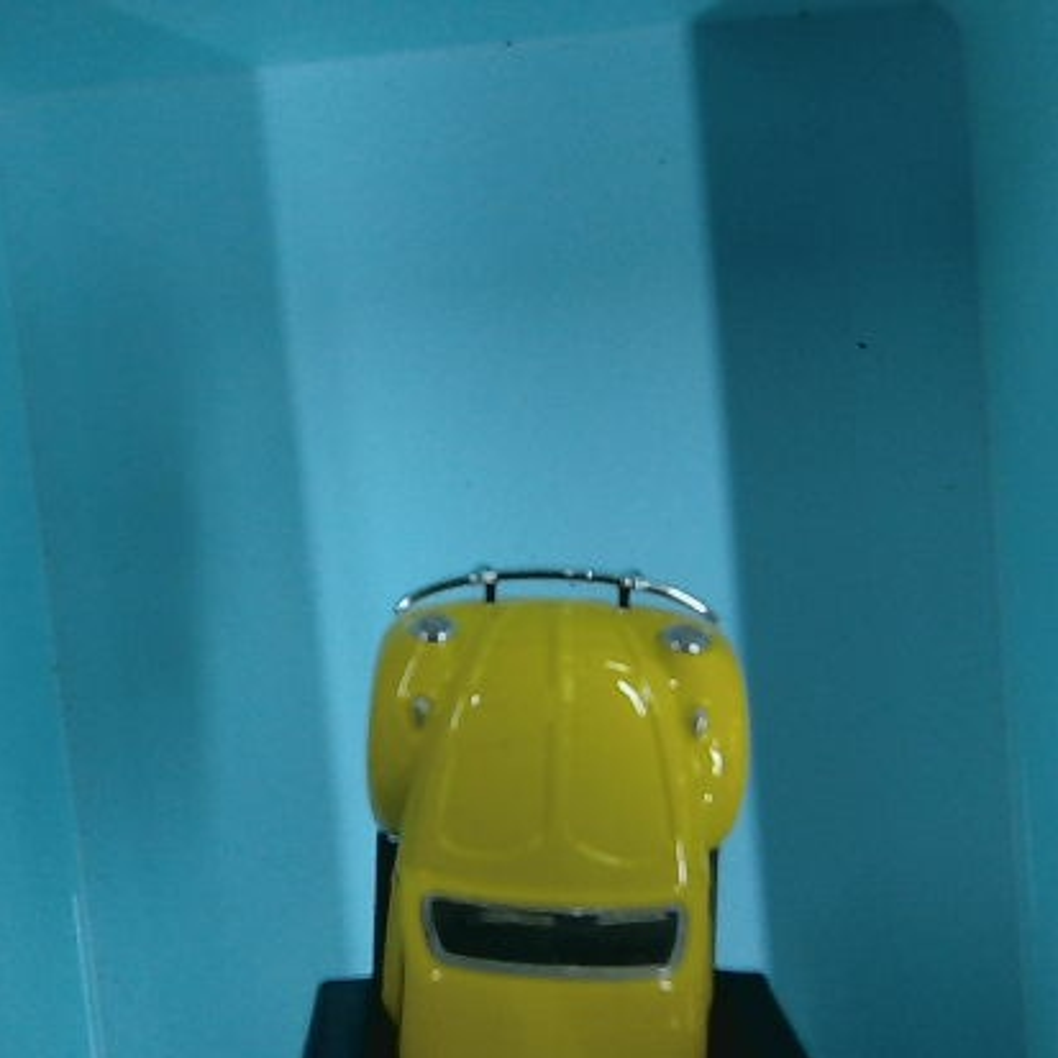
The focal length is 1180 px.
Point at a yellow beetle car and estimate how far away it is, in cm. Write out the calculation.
Location: (557, 736)
Edges: (390, 899), (713, 899)
Apparent size = 713 - 390 = 323 px
Actual size: about 3.6 cm
Depth = focal length * actual size / apparent size = 1180 * 3.6 / 323 = 13.2 cm
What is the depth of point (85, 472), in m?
0.25
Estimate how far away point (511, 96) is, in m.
0.24
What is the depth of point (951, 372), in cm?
24.5
